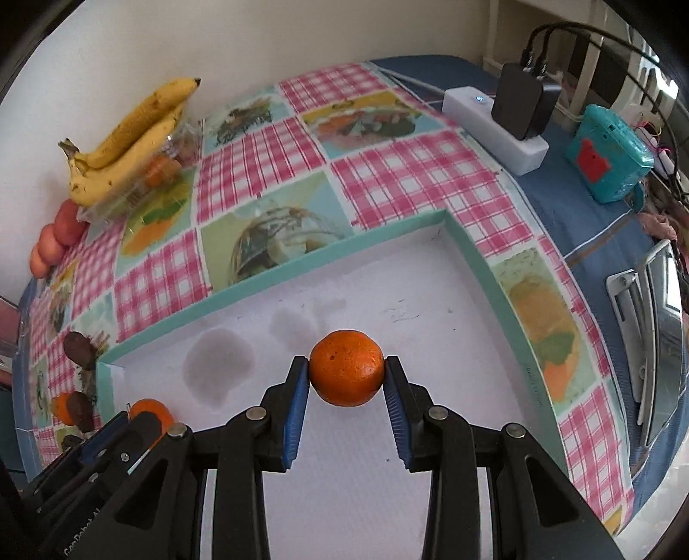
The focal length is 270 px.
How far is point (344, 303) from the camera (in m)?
0.162
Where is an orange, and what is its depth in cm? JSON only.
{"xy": [345, 364], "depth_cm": 10.5}
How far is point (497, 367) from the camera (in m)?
0.135
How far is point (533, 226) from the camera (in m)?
0.162
